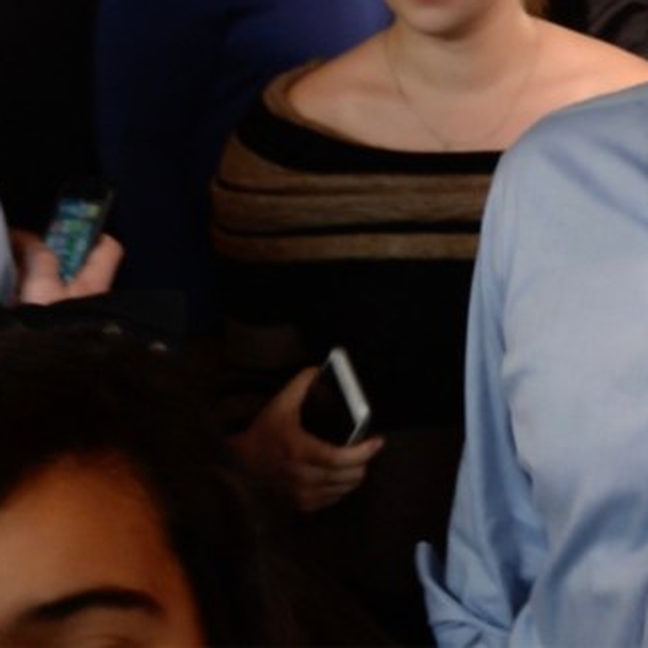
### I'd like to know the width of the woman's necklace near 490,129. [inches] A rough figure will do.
Close to 4 in.

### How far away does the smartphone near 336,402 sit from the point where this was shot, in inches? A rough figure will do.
Its depth is about 70 in.

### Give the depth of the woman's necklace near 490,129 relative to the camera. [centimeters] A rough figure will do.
It's about 200 cm away.

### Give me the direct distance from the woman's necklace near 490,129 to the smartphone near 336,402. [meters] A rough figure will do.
approx 0.30 m

